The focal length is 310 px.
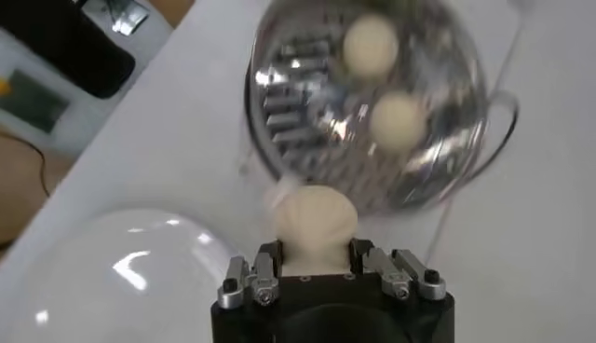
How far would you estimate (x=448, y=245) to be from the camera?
61.9 centimetres

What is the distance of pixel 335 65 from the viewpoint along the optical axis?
16.39 inches

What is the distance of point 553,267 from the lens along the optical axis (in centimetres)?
68.8

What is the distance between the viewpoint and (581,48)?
2.488 ft

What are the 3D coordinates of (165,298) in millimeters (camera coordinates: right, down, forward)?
(-204, 182, 459)

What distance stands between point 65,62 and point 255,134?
30.40 inches

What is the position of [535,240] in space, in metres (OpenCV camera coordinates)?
(0.526, 0.142, 0.681)

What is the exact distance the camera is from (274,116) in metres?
0.384

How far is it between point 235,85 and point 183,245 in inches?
11.02

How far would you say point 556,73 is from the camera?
72.6cm

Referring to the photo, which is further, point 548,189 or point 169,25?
point 169,25

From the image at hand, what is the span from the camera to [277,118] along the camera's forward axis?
385mm

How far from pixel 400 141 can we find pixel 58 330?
52.3 cm

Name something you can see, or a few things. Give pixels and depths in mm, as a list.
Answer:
- steamer (271, 102): 385 mm

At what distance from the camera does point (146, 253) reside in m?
0.456

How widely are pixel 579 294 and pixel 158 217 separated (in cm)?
90.8

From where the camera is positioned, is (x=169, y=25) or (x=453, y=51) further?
(x=169, y=25)
